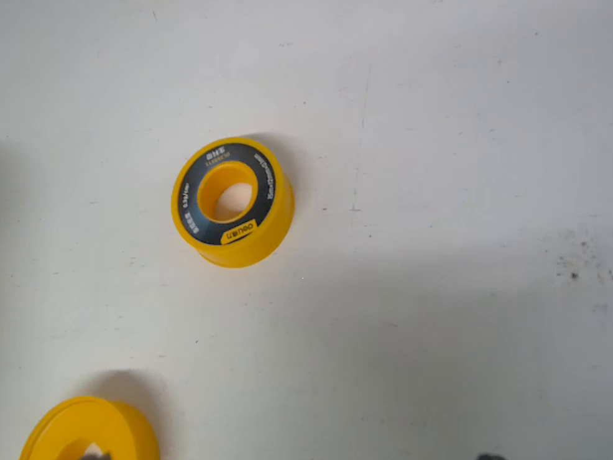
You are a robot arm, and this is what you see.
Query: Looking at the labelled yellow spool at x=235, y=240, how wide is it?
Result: About 5.3 cm.
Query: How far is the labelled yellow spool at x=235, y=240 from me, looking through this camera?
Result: About 18.3 cm.
